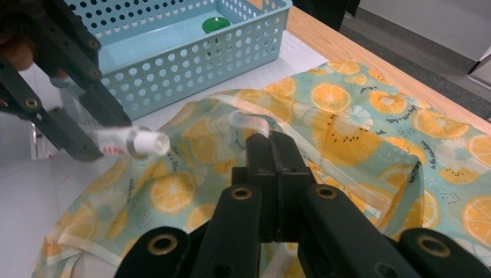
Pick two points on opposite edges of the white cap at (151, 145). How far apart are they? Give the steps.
Real size ≈ 1.4 cm
Edges: (151, 131), (151, 154)
Size in pixels = 154 - 131 = 23 px
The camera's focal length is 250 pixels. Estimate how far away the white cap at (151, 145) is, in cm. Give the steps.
Distance from the camera = focal length · real size / size in pixels = 250 · 1.4 / 23 = 15.2 cm
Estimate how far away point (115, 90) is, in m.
0.272
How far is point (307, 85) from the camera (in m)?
0.335
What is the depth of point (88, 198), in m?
0.212
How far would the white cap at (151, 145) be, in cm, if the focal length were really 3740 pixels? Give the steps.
Distance from the camera = focal length · real size / size in pixels = 3740 · 1.4 / 23 = 227.7 cm
